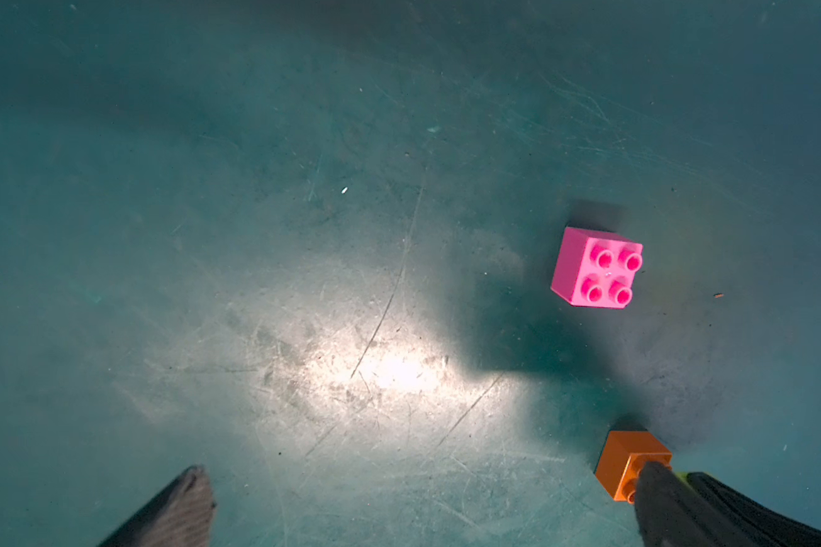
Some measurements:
- So how far away from us is the pink brick in this picture (centimetres)? No need to be exact. Number only.
= 20
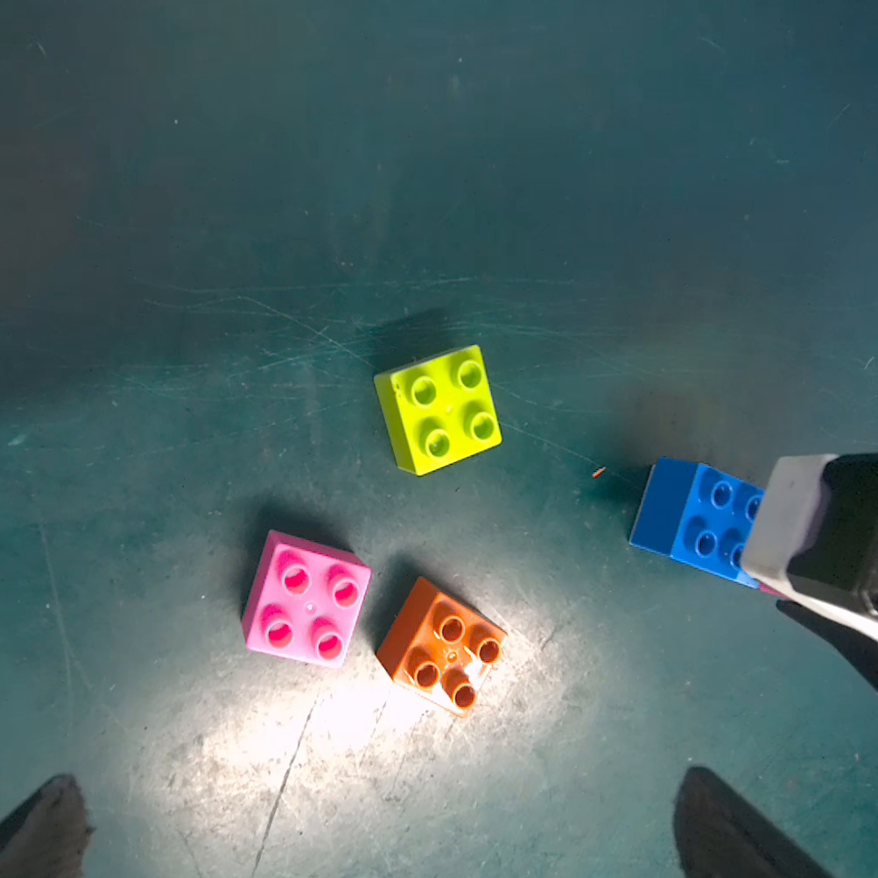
- So how far away from us is the lego at pixel column 312, row 580 in this picture (centimetres)? No need to be exact. Number only.
= 18
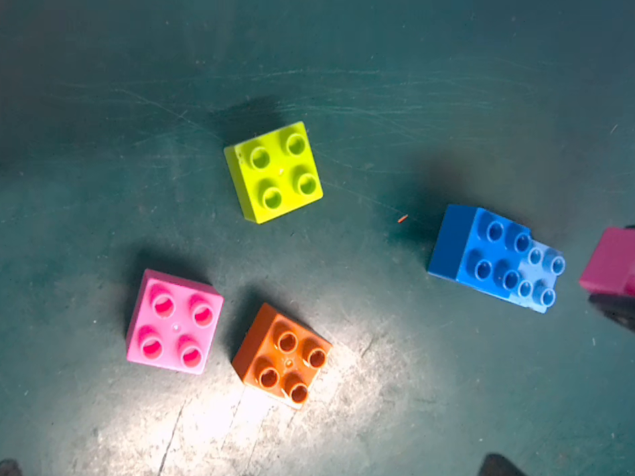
- So how far away from us is the lego at pixel column 180, row 305 in this picture (centimetres)? No need to be exact. Number only.
= 18
